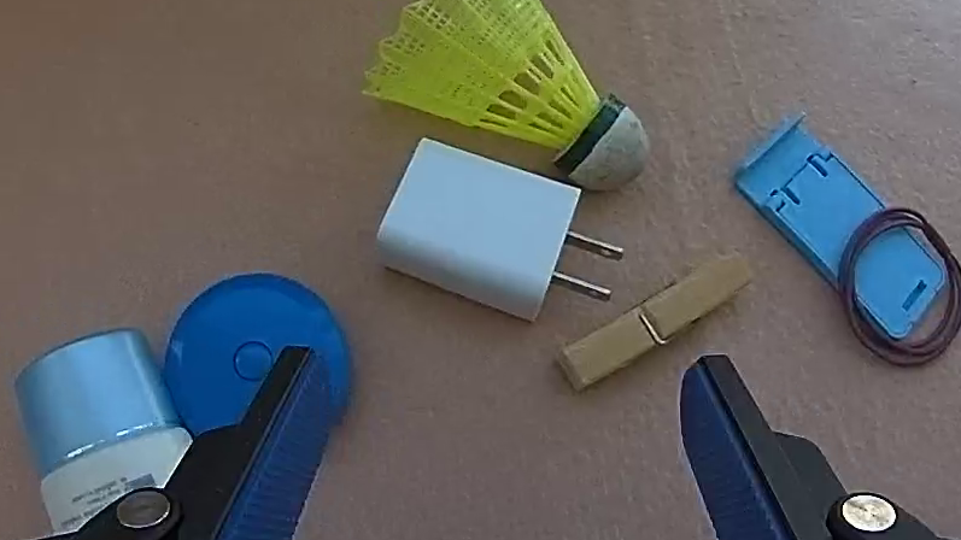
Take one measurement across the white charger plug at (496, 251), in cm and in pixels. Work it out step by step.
Actual size ≈ 3.8 cm
Edge pixels: (479, 304), (523, 170)
Apparent size = √((523 - 479)² + (304 - 170)²) = 141 px
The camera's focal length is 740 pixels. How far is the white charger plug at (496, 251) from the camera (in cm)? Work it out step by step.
Distance from the camera = focal length · actual size / apparent size = 740 · 3.8 / 141 = 19.9 cm
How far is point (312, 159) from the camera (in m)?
0.224
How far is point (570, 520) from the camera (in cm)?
17.8
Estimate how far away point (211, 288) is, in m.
0.186
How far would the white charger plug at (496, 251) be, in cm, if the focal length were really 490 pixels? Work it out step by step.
Distance from the camera = focal length · actual size / apparent size = 490 · 3.8 / 141 = 13.2 cm
